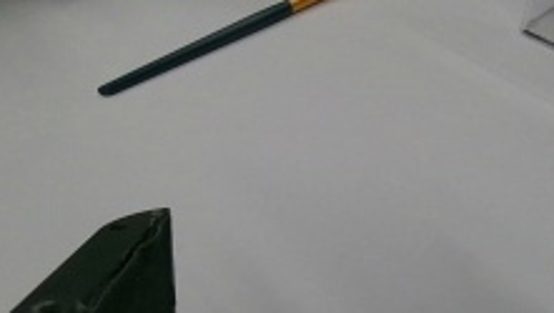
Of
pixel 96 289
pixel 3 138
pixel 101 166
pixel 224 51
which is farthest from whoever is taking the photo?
pixel 224 51

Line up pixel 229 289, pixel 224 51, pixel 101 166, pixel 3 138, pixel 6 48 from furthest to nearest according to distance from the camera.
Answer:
pixel 6 48
pixel 224 51
pixel 3 138
pixel 101 166
pixel 229 289

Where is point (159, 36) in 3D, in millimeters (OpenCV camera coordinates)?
(-62, -64, 302)

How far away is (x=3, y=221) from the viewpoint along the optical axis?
216 mm

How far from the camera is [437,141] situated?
22.3 centimetres

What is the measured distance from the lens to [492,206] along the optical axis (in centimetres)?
19.6

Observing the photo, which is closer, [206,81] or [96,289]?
[96,289]

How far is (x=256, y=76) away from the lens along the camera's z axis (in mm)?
267

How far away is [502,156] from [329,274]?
0.290 feet

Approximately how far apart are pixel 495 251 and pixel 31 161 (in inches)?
7.54

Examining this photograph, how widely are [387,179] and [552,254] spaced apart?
2.57 inches

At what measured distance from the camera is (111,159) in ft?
0.773

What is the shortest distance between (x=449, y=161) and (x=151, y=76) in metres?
0.149

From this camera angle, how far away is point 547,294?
16.8 centimetres

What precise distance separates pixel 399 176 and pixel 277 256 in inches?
2.34

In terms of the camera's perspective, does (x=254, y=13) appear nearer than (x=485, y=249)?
No

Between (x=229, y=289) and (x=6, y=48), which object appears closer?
(x=229, y=289)

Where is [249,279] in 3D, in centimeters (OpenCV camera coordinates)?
(-0.9, 4.2, 18.5)

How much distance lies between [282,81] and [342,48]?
3.8 centimetres

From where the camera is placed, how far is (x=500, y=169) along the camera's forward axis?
209 millimetres

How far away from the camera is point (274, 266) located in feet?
0.615

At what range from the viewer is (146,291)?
0.273 feet

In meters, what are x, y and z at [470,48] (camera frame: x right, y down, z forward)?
(0.095, -0.053, 0.268)
